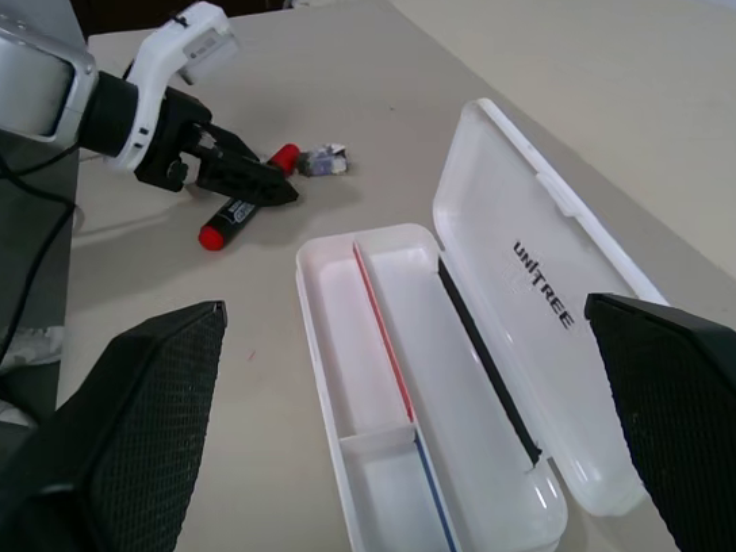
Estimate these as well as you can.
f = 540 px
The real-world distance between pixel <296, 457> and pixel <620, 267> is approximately 6.3in.
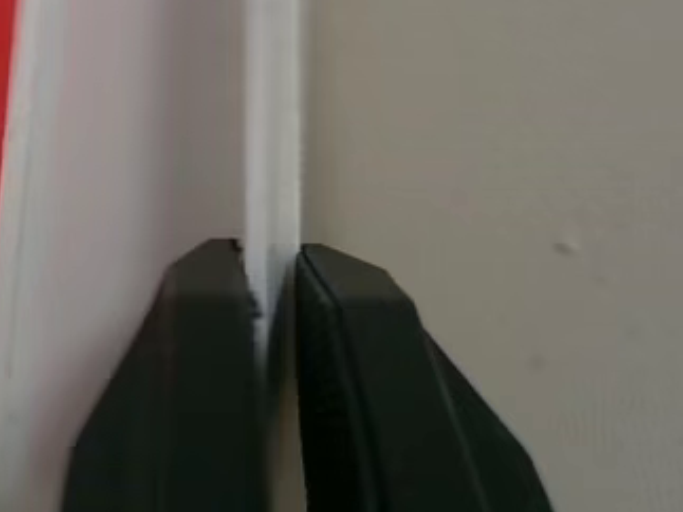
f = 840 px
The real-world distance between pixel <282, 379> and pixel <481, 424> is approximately 1.0in.
